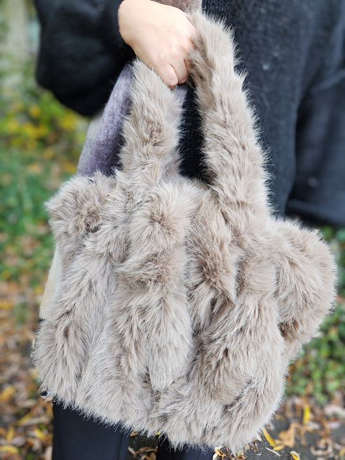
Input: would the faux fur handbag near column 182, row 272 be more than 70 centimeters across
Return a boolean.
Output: false
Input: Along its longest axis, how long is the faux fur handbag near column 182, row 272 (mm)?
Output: Roughly 488 millimeters at its longest.
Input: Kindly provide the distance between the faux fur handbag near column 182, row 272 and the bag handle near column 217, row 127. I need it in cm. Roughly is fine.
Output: That's roughly 17 centimeters.
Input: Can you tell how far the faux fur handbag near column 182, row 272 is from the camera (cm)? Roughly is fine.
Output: The faux fur handbag near column 182, row 272 sits about 63 centimeters away.
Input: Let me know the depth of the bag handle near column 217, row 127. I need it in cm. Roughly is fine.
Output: Roughly 64 centimeters.
